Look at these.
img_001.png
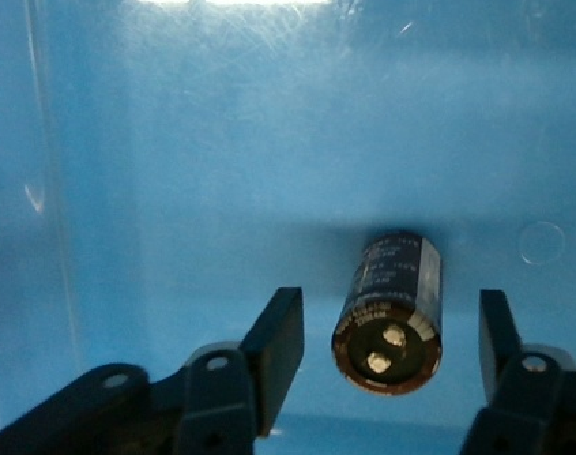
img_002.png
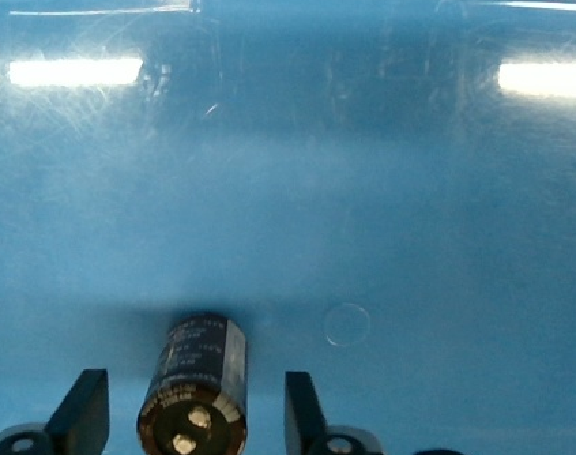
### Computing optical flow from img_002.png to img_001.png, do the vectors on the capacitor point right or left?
Right

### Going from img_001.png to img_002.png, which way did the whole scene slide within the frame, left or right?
Left

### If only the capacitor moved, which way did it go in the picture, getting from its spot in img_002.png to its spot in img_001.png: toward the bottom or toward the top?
Toward the top

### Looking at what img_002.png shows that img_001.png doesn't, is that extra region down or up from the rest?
Up

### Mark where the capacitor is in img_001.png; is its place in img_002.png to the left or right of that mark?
Left

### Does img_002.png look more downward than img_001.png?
No

